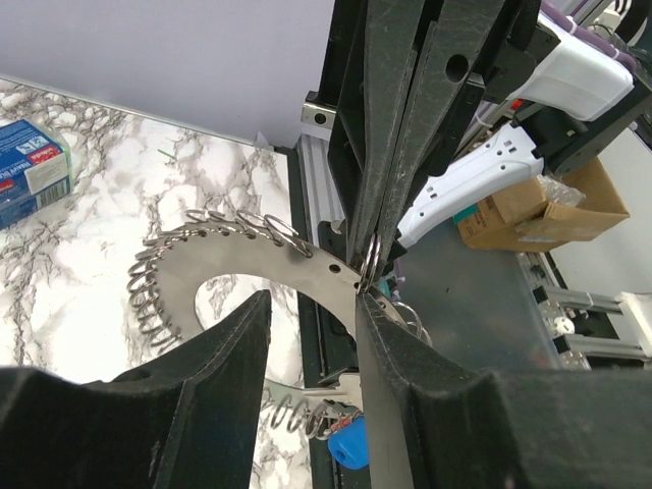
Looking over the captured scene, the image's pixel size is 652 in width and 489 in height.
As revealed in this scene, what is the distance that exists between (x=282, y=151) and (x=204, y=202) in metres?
0.22

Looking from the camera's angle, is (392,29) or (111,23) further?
(111,23)

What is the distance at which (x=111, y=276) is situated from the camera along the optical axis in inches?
18.76

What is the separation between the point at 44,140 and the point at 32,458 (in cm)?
53.0

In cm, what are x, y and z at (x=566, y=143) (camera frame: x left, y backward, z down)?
(-26.6, -44.1, -11.8)

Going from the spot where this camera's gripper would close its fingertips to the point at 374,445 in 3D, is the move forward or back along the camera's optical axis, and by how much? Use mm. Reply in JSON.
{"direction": "back", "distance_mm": 59}

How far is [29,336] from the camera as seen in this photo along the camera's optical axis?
0.41 metres

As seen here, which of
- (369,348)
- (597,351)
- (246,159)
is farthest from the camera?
(597,351)

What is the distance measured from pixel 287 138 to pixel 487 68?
0.63 metres

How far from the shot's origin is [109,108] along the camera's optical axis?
61.2 centimetres

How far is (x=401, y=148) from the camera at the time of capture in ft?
0.47

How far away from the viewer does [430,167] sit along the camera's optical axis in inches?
7.81

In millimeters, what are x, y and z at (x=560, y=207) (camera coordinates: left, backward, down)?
(-404, -688, -73)

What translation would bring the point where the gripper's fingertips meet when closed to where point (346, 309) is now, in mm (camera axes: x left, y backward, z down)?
(-14, -12, 5)

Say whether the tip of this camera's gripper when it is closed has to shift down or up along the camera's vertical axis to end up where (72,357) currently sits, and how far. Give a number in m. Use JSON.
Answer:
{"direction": "down", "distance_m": 0.094}

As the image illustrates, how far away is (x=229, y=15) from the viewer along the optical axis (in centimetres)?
57.3

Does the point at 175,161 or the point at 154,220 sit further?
the point at 175,161

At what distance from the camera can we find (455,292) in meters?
0.74

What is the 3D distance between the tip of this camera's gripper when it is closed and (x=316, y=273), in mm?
12

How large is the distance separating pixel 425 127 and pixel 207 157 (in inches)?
22.19

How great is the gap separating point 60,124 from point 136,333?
33.1 cm

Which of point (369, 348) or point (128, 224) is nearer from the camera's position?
point (369, 348)

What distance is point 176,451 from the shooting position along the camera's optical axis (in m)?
0.06

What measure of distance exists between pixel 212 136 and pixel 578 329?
83.7 cm

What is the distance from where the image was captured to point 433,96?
143 millimetres

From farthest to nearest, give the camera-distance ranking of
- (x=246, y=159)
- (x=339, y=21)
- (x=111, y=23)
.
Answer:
(x=246, y=159) → (x=111, y=23) → (x=339, y=21)

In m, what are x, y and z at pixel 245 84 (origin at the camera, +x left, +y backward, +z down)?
(0.141, -0.667, -0.278)
